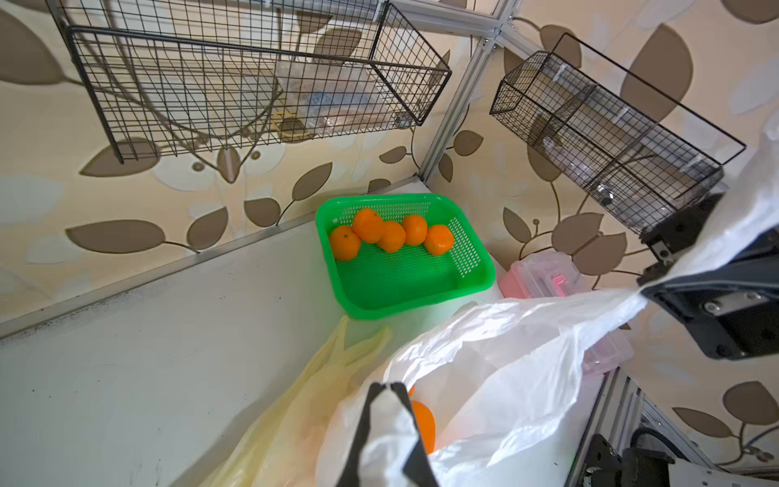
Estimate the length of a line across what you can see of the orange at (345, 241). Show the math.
Actual size ≈ 7.2 cm
Opposite edges: (340, 226), (351, 259)
Apparent size = √((351 − 340)² + (259 − 226)²) = 35 px
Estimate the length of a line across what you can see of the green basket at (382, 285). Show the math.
Actual size ≈ 25.5 cm
Opposite edges: (391, 195), (420, 306)
Apparent size = √((420 − 391)² + (306 − 195)²) = 115 px
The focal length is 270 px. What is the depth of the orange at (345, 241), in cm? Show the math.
Depth = focal length × actual size / apparent size = 270 × 7.2 / 35 = 55.5 cm
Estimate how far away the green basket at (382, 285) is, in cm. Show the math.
Depth = focal length × actual size / apparent size = 270 × 25.5 / 115 = 59.9 cm
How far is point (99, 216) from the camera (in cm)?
37.9
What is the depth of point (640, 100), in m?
0.507
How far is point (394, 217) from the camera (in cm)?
68.6
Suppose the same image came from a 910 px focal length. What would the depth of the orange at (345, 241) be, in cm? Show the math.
Depth = focal length × actual size / apparent size = 910 × 7.2 / 35 = 187.2 cm
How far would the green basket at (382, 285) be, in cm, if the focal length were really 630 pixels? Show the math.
Depth = focal length × actual size / apparent size = 630 × 25.5 / 115 = 139.7 cm
